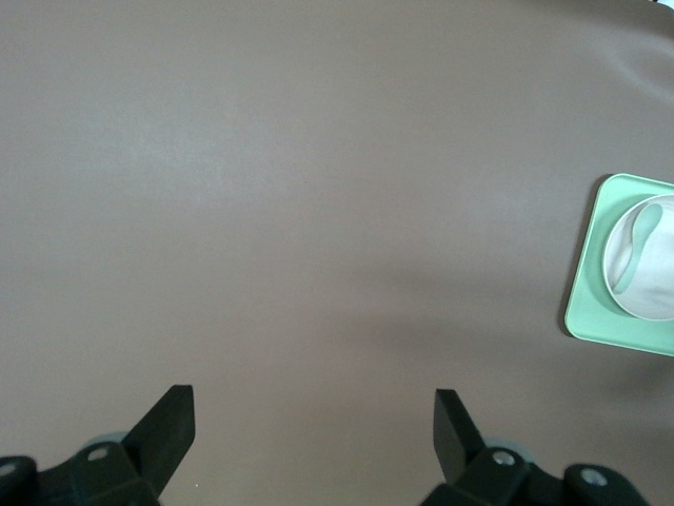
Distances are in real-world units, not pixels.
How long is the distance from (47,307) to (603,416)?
906mm

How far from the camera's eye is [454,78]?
1.988ft

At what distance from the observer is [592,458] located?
68.7 cm

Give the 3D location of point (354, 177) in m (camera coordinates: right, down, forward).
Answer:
(0.021, -0.120, 0.613)

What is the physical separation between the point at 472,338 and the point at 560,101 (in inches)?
15.36

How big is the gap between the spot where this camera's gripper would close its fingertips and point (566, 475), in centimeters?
9.4

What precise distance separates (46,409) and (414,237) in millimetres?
625

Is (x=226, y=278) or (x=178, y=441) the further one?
(x=226, y=278)

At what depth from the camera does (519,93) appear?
0.613 metres

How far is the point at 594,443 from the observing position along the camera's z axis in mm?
684

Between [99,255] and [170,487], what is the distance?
384 millimetres

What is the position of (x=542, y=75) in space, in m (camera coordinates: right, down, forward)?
(0.307, -0.276, 0.613)

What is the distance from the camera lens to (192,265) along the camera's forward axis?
2.011 ft

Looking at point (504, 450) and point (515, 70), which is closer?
point (504, 450)

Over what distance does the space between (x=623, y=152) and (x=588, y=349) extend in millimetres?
319

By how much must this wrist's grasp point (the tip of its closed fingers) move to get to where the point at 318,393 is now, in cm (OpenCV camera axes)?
(-2.4, 15.3, 48.2)

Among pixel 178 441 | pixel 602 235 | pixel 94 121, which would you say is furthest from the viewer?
pixel 602 235

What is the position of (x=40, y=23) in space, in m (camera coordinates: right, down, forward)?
(-0.417, -0.325, 0.565)

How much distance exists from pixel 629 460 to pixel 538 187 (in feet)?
1.621

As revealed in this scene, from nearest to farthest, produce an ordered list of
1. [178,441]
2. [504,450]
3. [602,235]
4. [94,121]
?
[504,450], [178,441], [94,121], [602,235]

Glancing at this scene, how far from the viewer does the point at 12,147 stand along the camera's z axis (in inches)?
22.85

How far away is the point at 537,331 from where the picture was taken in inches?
25.82

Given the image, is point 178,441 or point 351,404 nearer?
point 178,441

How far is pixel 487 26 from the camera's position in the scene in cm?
60.1

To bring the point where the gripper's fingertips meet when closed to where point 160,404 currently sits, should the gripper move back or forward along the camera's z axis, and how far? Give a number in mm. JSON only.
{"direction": "back", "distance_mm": 31}

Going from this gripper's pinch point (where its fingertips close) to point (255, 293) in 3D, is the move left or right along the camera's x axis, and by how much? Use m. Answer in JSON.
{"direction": "left", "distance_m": 0.119}

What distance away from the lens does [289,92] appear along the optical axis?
594 mm
